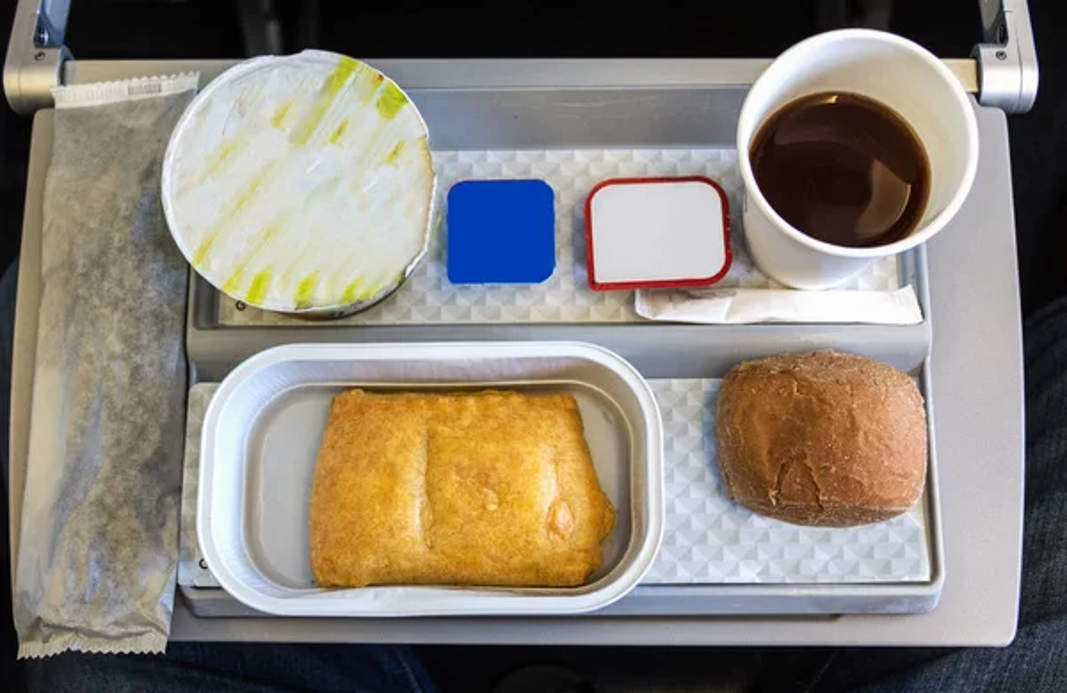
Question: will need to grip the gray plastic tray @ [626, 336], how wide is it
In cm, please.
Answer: 28.7 cm

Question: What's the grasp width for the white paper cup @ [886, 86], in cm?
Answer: 8.1 cm

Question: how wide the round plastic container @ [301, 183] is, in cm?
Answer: 9.6 cm

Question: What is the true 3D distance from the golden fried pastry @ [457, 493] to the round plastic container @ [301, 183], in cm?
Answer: 12.2 cm

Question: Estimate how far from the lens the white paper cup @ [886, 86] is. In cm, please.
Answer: 50.5 cm

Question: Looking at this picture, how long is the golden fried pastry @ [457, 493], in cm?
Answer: 10.4 cm

